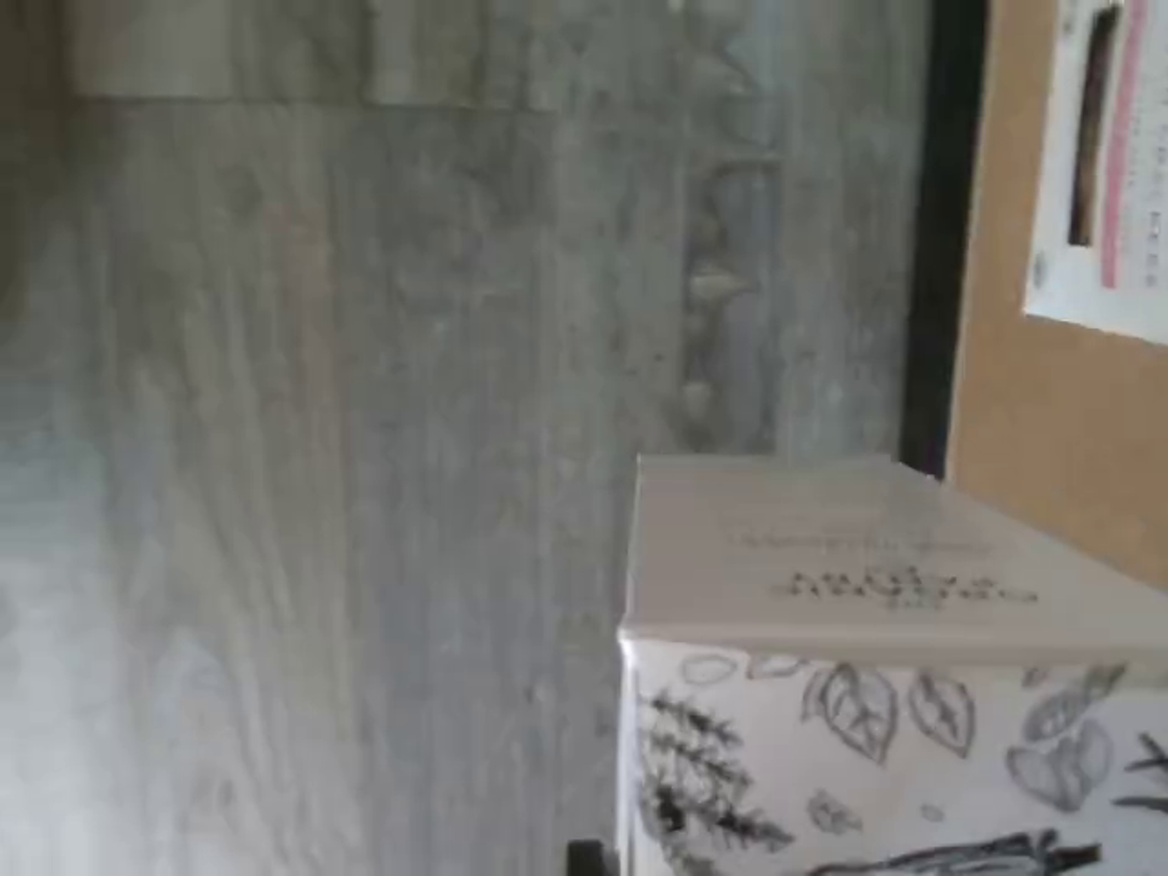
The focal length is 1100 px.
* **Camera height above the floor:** 45.6 centimeters
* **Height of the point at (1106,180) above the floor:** 12.5 centimeters
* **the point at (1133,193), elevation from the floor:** 14.2 centimeters
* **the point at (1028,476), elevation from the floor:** 7.0 centimeters
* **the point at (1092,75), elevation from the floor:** 10.7 centimeters
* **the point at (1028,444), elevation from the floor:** 7.0 centimeters
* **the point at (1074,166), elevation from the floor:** 10.1 centimeters
